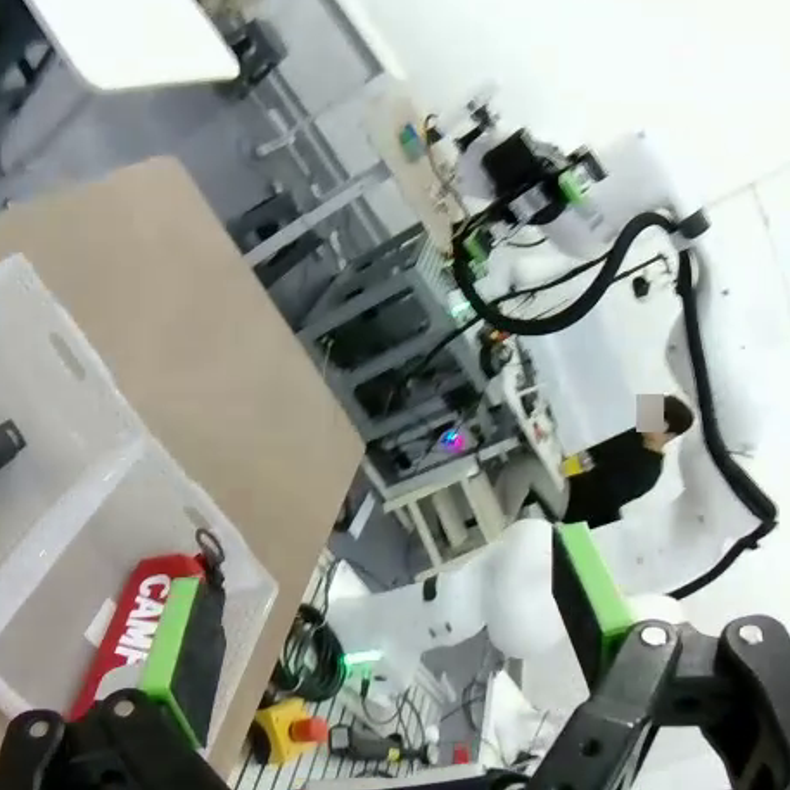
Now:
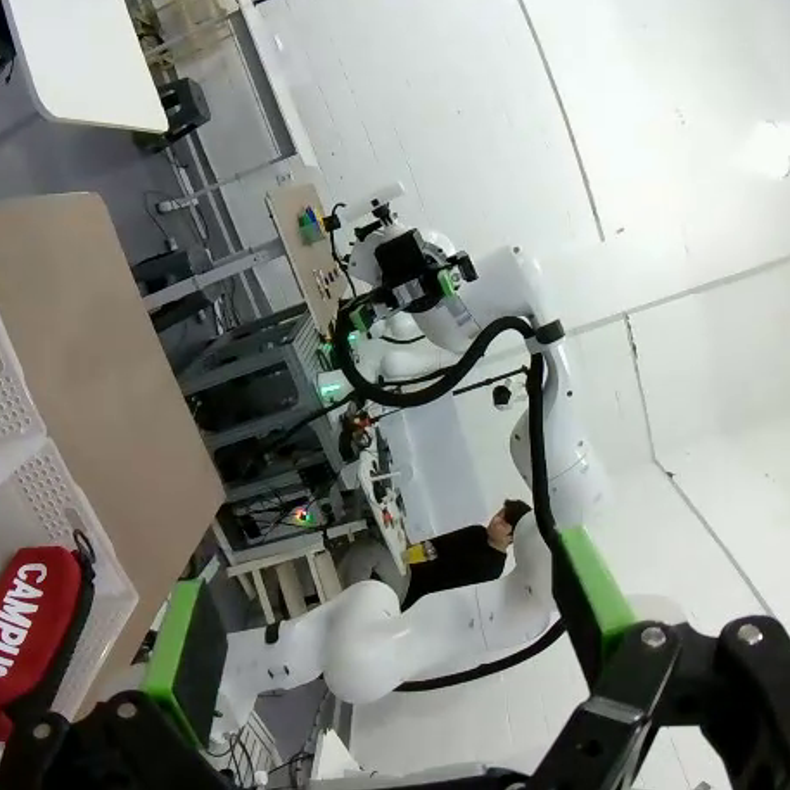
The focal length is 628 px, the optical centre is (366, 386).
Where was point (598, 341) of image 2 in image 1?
[727, 216]
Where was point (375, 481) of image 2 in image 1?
[522, 396]
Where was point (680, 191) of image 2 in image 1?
[782, 51]
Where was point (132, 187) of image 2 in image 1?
[223, 138]
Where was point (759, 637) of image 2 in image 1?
on the gripper
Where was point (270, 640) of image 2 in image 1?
[428, 596]
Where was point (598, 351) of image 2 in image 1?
[728, 227]
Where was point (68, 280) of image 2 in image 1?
[153, 257]
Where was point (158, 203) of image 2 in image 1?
[253, 148]
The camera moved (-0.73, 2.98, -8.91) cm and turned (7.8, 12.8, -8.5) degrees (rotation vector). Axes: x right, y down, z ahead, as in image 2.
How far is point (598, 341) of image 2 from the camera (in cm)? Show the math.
Match in image 1: (727, 216)
Lens distortion: too large to triangulate
Depth ≈ 423.7 cm
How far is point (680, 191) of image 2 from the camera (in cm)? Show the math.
Match in image 1: (782, 51)
Lens distortion: too large to triangulate
Depth ≈ 376.6 cm
